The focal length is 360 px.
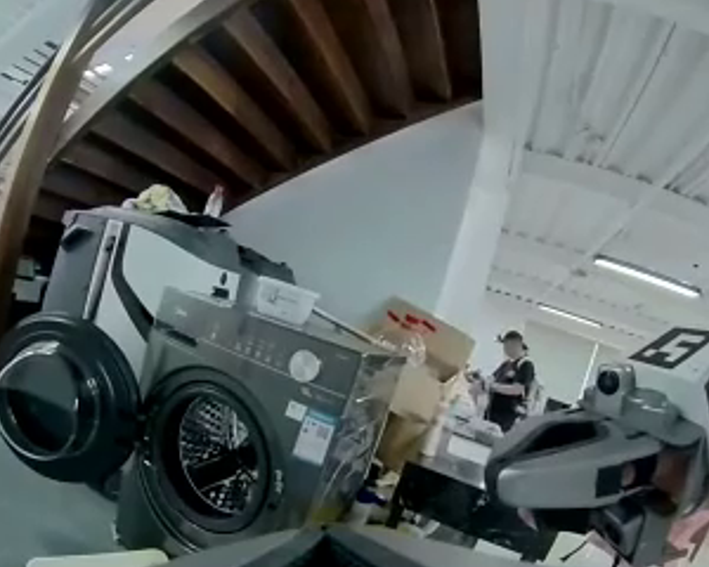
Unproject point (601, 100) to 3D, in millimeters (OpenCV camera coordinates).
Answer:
(1477, -1130, 1878)

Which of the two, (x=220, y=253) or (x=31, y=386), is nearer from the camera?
(x=31, y=386)

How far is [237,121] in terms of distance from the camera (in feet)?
6.137

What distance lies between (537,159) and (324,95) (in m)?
1.728

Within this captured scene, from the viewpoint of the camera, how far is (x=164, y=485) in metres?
0.774

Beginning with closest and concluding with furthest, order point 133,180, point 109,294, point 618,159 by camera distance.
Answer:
point 109,294 < point 133,180 < point 618,159

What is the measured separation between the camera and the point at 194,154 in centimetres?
210.6

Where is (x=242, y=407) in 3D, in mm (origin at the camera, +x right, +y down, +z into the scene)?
(-250, 275, 735)

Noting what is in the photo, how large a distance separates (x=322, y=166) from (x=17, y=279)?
6.753 ft

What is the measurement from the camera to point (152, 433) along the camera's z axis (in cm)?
80.9

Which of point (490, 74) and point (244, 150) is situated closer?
point (490, 74)

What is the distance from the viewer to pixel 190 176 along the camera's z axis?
2.158m

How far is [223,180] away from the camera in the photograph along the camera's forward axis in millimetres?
2413

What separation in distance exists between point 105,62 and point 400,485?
7.864 ft

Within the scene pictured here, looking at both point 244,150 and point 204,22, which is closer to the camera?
point 204,22

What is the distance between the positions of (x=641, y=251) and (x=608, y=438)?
14.188 ft

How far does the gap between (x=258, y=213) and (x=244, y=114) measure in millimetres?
808

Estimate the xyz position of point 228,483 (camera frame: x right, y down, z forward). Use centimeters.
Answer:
(-36.1, 57.3, 88.2)

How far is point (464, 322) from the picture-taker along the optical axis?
2943 millimetres

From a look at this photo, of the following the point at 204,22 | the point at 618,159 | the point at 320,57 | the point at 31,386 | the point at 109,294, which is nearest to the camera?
the point at 31,386

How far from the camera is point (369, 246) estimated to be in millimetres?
2294

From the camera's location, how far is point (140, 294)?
3.553ft

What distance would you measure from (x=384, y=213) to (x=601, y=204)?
212.1 centimetres
